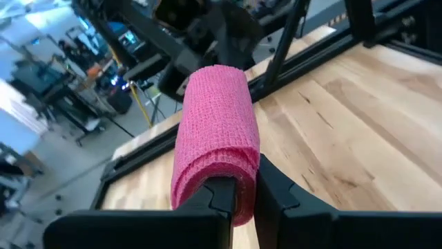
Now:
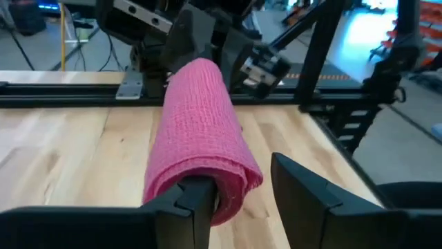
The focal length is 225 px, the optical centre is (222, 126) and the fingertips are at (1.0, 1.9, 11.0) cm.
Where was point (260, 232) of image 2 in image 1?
[370, 198]
